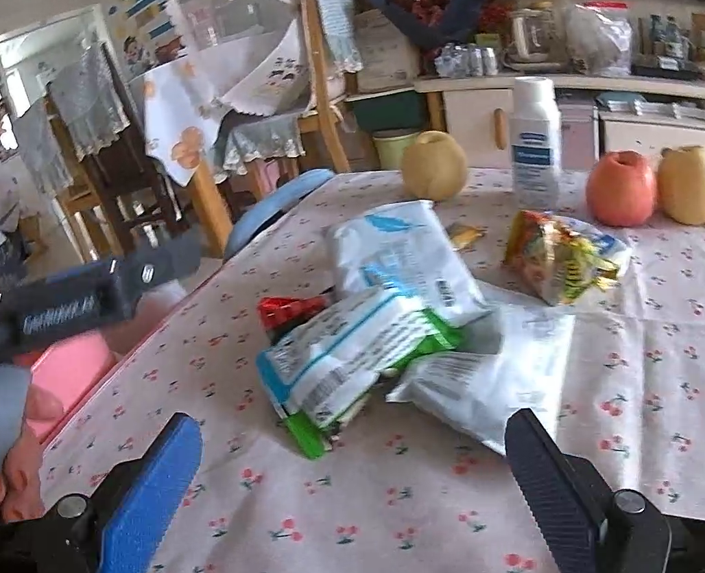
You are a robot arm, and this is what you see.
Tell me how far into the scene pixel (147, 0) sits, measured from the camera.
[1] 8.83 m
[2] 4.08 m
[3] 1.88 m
3
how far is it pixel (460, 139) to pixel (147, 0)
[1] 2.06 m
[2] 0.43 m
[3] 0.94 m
1
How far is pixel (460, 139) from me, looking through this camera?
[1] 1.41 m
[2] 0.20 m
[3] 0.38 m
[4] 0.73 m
1
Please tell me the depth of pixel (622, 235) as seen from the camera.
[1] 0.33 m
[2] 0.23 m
1
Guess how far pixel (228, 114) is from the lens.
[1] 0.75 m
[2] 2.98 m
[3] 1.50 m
3
